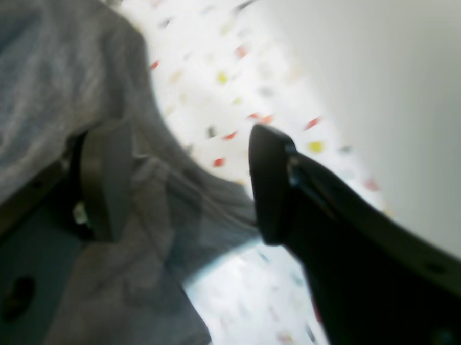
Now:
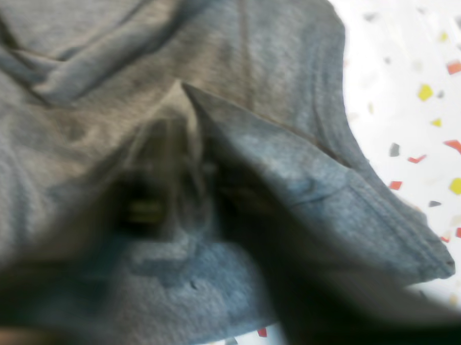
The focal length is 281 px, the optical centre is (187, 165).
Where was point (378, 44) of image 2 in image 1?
[175, 44]
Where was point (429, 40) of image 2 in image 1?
[215, 34]
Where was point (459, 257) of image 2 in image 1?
hidden
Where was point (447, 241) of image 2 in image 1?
hidden
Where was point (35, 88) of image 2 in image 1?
out of view
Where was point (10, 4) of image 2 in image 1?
out of view
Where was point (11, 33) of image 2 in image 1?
out of view
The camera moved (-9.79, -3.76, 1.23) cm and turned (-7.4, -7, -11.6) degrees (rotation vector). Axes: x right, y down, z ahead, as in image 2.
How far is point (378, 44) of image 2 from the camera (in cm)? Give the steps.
In image 1: (175, 44)
Lens distortion: small
Without the rotation = (175, 44) rotated by (7.4, 7, 11.6) degrees = (240, 1)
Shift in x = 240 − 378 = -138 px
Pixels from centre = 240 − 187 = 53 px
Depth = (focal length × move right − pixels from centre × move ahead) / shift = (281 × (-9.79) − 53 × 1.23) / (-138) = (-2750.99 − 65.19) / (-138) = -2816.18 / (-138) = 20.4 cm
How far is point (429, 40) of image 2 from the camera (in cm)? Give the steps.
In image 1: (215, 34)
Lens distortion: small
Without the rotation = (215, 34) rotated by (7.4, 7, 11.6) degrees = (286, -4)
Shift in x = 286 − 429 = -143 px
Pixels from centre = 286 − 187 = 99 px
Depth = (focal length × move right − pixels from centre × move ahead) / shift = (281 × (-9.79) − 99 × 1.23) / (-143) = (-2750.99 − 121.77) / (-143) = -2872.76 / (-143) = 20.1 cm
